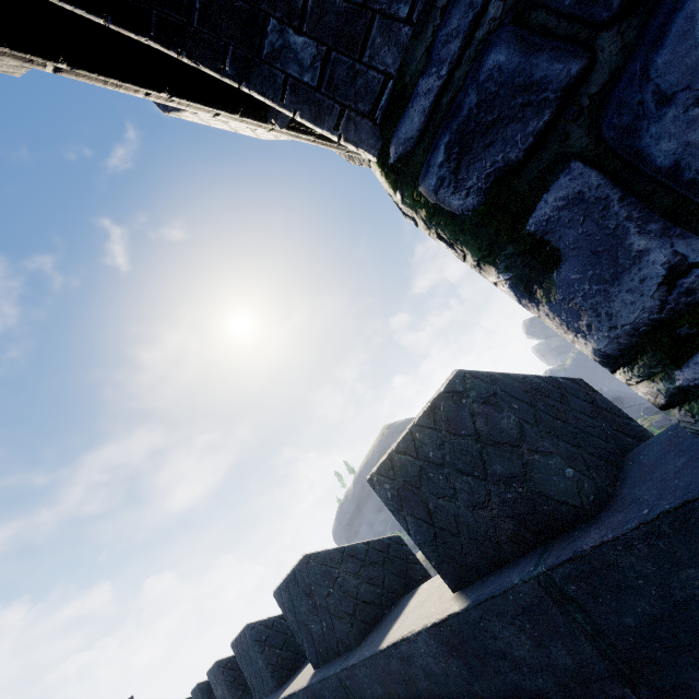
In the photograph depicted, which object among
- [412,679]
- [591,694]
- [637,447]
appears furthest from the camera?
[412,679]

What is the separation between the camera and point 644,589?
4.58 feet

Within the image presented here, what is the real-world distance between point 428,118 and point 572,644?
244 centimetres

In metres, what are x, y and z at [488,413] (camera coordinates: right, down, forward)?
(0.80, 0.37, 2.00)

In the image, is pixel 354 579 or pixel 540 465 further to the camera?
pixel 354 579

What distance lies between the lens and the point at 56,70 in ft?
7.27

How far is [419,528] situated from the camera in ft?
8.36

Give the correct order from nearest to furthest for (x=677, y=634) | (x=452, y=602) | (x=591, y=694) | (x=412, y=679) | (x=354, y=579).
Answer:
1. (x=677, y=634)
2. (x=591, y=694)
3. (x=452, y=602)
4. (x=412, y=679)
5. (x=354, y=579)

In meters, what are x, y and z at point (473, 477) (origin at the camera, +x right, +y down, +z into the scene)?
(0.76, 0.79, 2.16)

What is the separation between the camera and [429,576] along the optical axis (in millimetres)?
4219

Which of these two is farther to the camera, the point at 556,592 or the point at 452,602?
the point at 452,602

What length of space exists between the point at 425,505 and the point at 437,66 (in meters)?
2.47

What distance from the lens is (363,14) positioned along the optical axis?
1.46m

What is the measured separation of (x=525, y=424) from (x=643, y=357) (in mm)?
925

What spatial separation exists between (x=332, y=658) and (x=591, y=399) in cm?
382

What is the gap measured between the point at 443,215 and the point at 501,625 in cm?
215

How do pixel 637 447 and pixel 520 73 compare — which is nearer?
pixel 520 73

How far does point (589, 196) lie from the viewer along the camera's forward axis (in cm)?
110

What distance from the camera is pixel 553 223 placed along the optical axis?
1.18 meters

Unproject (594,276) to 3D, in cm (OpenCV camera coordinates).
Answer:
(79, -23, 113)

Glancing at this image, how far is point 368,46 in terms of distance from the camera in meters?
1.49

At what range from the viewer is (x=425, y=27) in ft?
4.38

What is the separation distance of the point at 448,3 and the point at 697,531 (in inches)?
82.4
